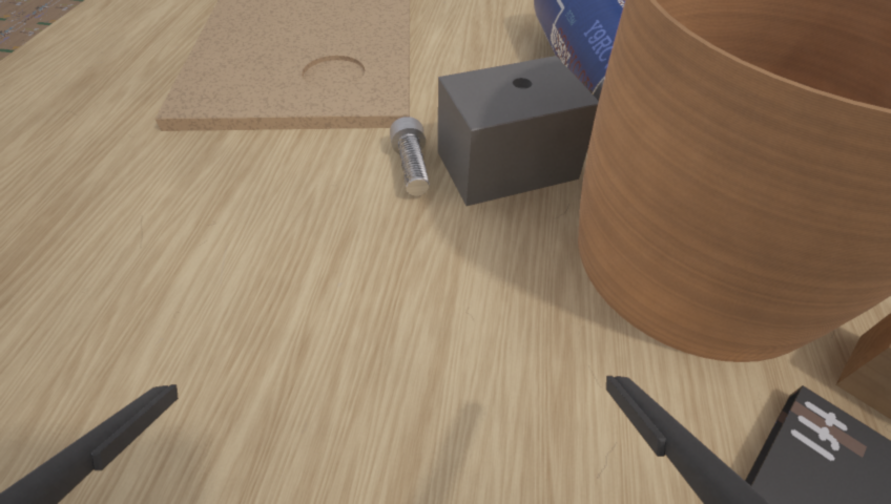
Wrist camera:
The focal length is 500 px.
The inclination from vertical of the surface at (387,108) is 90°.
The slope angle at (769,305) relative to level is 85°.
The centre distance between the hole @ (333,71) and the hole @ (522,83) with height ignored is 5 in.
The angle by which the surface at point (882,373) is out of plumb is 0°.
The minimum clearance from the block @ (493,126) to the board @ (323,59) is 1 in.
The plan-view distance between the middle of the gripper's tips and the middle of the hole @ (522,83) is 7 in.
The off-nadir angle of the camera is 40°.
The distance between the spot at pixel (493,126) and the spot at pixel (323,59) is 6 in.
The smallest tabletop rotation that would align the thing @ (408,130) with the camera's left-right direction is 80°.
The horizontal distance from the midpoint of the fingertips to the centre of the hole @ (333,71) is 9 in.
